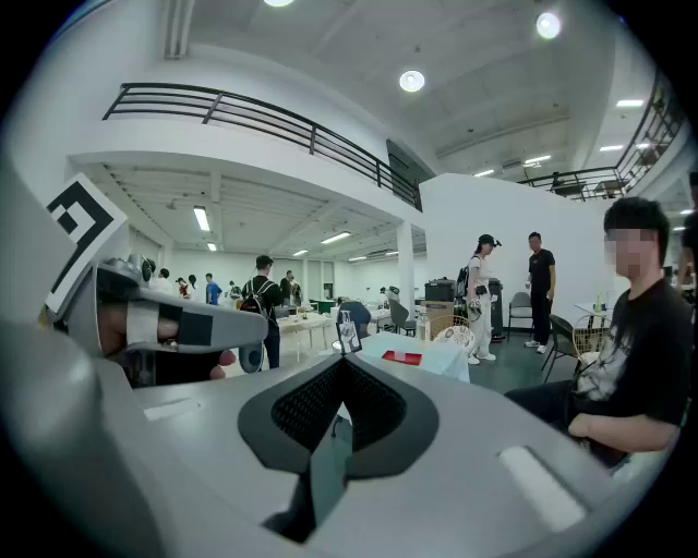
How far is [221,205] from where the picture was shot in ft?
8.293

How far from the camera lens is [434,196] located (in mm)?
3432

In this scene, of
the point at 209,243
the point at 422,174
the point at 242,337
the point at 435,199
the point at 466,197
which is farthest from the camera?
the point at 422,174

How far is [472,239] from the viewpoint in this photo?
279.6 cm

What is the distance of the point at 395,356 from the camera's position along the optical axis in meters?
0.777

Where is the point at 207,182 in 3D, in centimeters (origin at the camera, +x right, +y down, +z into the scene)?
(-208.4, -138.0, 182.2)

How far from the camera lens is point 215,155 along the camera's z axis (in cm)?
119.3

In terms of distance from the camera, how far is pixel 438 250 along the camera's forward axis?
11.014ft

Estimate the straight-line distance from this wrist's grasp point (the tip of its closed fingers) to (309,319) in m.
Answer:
2.730

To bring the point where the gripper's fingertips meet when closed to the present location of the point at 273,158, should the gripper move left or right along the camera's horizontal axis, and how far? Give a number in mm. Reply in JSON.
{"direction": "left", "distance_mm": 860}

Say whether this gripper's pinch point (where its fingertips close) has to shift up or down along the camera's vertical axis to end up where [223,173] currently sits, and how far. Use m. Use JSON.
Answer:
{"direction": "up", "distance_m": 1.431}

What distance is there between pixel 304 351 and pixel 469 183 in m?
4.808

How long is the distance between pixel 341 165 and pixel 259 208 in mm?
1780

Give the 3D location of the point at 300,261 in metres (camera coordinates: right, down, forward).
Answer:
(-1.810, -0.543, 6.130)

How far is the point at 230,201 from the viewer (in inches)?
96.53

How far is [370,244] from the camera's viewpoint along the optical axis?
553.7cm

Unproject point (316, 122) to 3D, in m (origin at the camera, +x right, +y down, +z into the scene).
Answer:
(-0.531, -2.600, 2.193)

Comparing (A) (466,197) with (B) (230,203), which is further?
(A) (466,197)

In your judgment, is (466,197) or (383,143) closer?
(466,197)

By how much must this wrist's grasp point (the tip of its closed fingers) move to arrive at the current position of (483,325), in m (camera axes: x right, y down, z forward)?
(1.731, 0.585, 1.605)

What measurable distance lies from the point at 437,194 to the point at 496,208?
1.359m

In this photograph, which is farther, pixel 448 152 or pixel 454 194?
pixel 448 152

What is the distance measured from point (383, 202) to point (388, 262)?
11.213 feet

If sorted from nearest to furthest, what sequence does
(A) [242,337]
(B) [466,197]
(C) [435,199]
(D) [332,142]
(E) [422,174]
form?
(A) [242,337], (D) [332,142], (B) [466,197], (C) [435,199], (E) [422,174]

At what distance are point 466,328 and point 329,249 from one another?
15.791 ft

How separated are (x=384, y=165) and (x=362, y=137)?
30.25 inches

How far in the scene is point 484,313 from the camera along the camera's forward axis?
67.20 inches
